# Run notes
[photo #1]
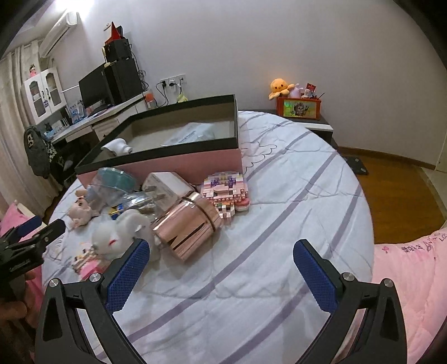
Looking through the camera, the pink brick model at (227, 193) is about 17 cm away.
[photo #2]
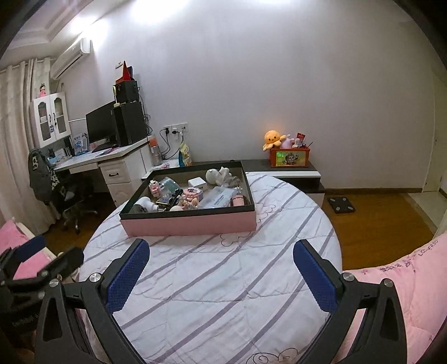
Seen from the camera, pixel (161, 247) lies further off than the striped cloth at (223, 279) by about 7 cm.
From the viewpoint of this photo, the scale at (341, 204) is 139 cm away.
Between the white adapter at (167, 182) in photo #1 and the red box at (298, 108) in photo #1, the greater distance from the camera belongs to the red box.
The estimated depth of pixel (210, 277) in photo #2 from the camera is 24 cm.
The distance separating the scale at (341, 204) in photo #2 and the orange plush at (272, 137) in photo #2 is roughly 96 cm.
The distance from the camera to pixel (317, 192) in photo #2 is 119 cm.
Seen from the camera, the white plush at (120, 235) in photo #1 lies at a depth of 12 cm.
